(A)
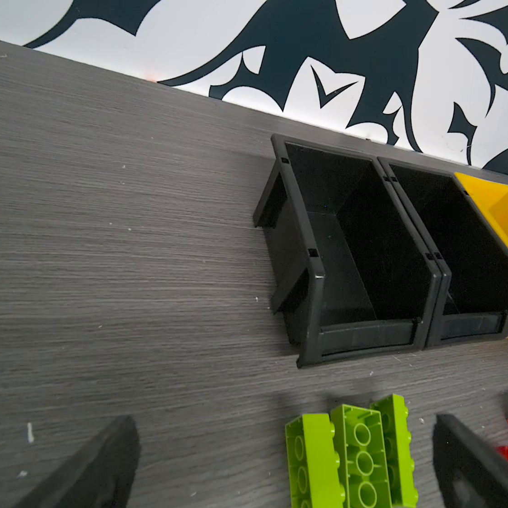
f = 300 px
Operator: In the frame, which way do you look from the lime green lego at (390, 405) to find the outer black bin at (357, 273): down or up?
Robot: up
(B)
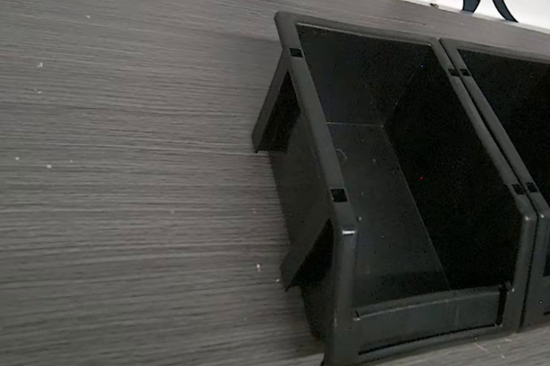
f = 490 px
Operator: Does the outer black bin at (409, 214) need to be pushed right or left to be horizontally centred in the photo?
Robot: left
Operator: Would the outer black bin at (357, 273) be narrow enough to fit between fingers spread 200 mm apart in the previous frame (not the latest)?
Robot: yes
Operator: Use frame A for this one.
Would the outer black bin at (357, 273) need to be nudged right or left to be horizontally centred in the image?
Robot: left
